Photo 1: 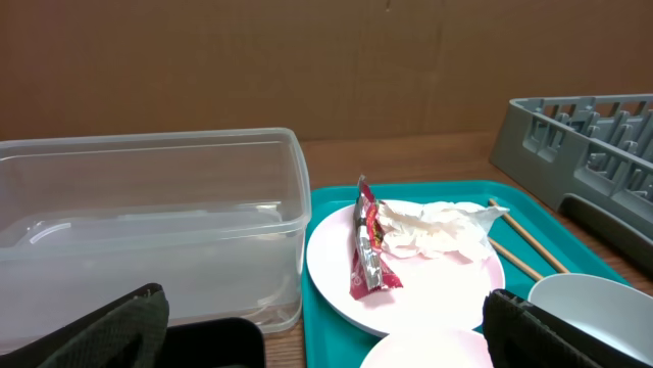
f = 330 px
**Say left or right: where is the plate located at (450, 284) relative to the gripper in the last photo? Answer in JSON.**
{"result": "right"}

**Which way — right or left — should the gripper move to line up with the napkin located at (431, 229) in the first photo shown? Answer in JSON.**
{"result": "right"}

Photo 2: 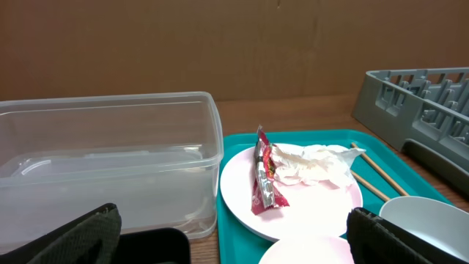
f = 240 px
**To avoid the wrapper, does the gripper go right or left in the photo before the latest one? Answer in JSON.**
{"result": "left"}

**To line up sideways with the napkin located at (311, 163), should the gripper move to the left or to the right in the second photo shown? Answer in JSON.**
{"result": "right"}

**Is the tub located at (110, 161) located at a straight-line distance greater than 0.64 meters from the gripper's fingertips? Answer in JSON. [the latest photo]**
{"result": false}

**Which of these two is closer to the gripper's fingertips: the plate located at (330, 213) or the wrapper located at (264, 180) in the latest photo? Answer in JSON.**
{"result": "wrapper"}

